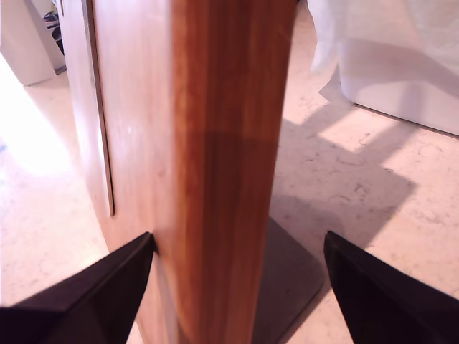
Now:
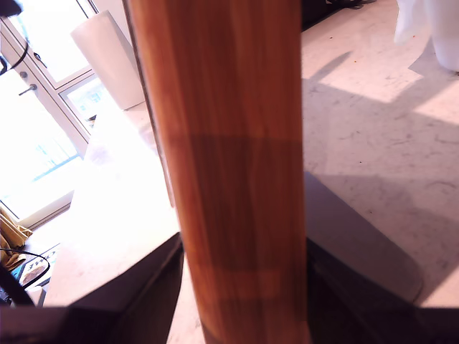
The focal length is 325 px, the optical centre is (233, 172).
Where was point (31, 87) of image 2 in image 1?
out of view
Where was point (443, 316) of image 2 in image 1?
on the gripper
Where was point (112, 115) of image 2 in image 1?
[11, 89]
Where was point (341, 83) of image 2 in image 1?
hidden
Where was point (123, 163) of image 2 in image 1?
[32, 148]
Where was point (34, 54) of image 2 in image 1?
out of view
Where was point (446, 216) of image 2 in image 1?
[342, 224]
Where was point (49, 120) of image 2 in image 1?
out of view
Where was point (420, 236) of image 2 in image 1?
[324, 239]
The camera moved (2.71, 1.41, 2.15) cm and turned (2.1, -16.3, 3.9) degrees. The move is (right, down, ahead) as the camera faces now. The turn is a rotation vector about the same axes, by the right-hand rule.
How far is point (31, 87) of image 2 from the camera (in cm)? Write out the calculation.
Match in image 1: out of view, so can't triangulate
Depth ~ 240.0 cm
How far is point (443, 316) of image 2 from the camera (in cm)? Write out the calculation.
Match in image 1: it moves with the camera, so can't triangulate
Depth ~ 5.6 cm
